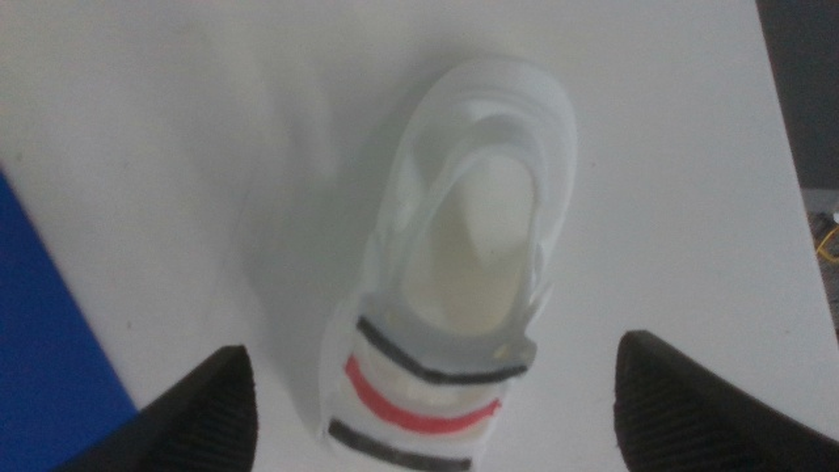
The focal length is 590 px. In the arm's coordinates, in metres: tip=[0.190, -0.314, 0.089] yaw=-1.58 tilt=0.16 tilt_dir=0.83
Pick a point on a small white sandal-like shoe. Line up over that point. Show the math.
Small white sandal-like shoe: pixel (451, 249)
Where the gripper would land: (458, 282)
Error right in the image ~ -0.002 m
Error up in the image ~ 0.011 m
Image right, in the arm's axes = (cos(yaw), sin(yaw)) = (cos(-1.58), sin(-1.58)) = (-0.009, -1.000)
Image up, in the arm's axes = (-sin(yaw), cos(yaw)) = (1.000, -0.009)
Move = error right * image right + error up * image up = -0.002 * (-0.009, -1.000) + 0.011 * (1.000, -0.009) = (0.011, 0.002) m
Goal = tip + move = (0.190, -0.314) + (0.011, 0.002) = (0.201, -0.312) m
Distance to move = sqrt(0.011**2 + 0.002**2) = 0.011 m
Already lined up (within 0.02 m)? 0.011 < 0.02, so yes
